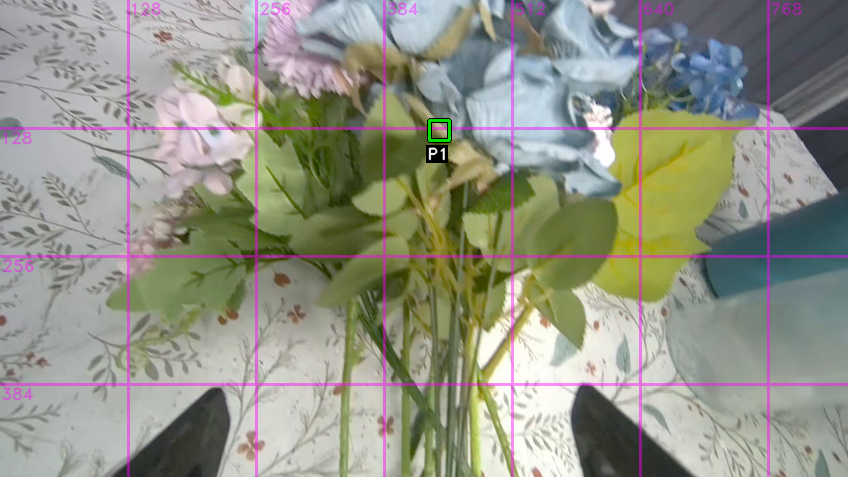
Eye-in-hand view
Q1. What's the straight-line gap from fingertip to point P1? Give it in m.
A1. 0.103

